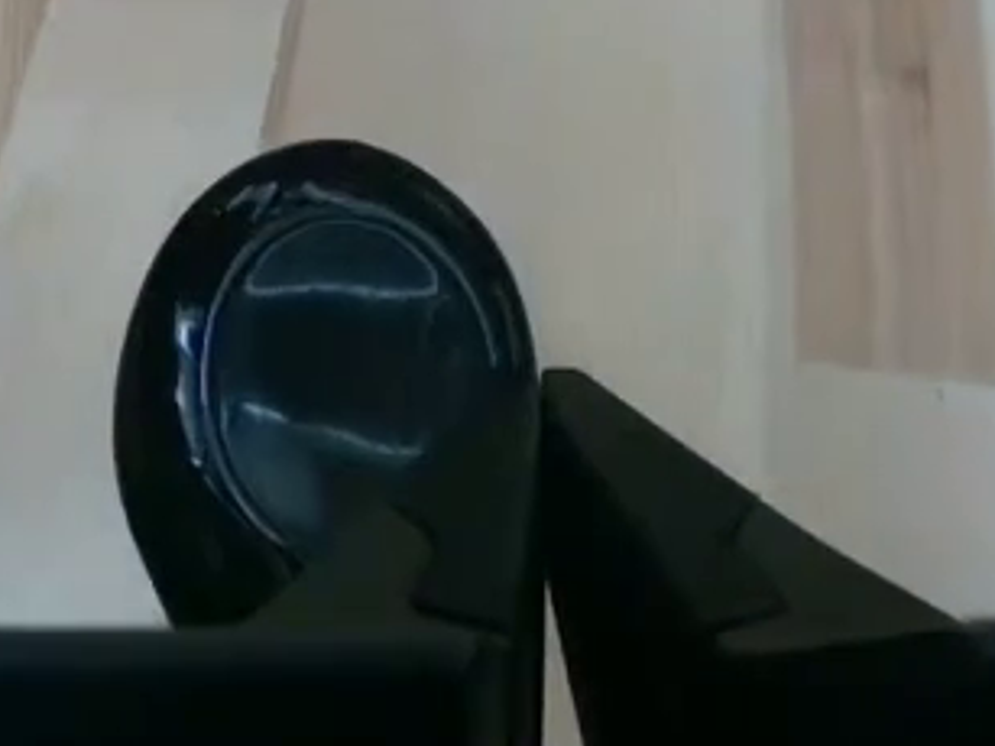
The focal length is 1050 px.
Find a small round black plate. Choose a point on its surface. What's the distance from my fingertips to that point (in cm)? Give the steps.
Where the fingertips would meet: at (541, 424), depth ≈ 11.0 cm
Small round black plate: at (325, 345), depth ≈ 12.0 cm
Ahead = object depth − fingertip depth = 12.0 − 11.0 = 1.0 cm
Right of the fingertips ≈ -2.4 cm
Down from the fingertips ≈ -0.7 cm
Distance = √(ahead² + right² + down²) = √(1.0² + (-2.4)² + (-0.7)²) = 2.7 cm
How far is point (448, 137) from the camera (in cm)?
18.9
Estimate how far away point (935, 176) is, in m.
0.191
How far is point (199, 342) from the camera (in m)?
0.122
